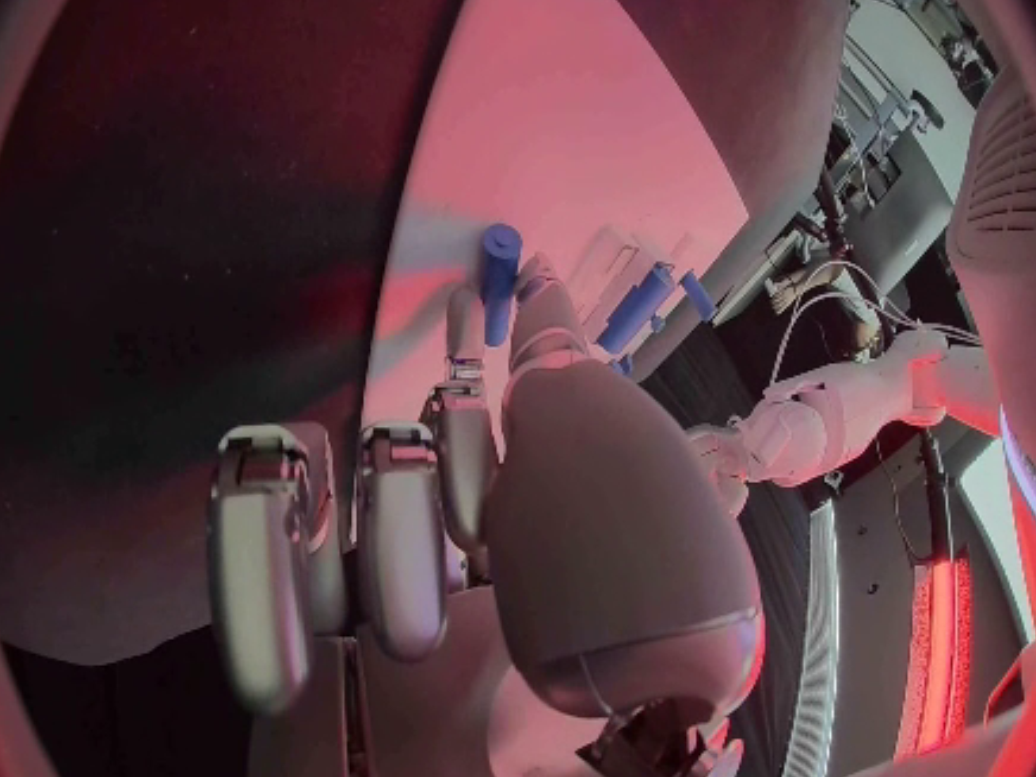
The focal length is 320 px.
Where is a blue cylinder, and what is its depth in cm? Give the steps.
Location: (657, 288)
Edge pixels: (602, 346), (669, 272)
Apparent span = sqrt((669 - 602)^2 + (346 - 272)^2) = 100 px
Real span ≈ 6.1 cm
Depth = focal length * real span / apparent span = 320 * 6.1 / 100 = 19.5 cm
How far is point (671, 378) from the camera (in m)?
1.616
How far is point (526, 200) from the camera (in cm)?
11.1
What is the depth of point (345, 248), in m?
0.084
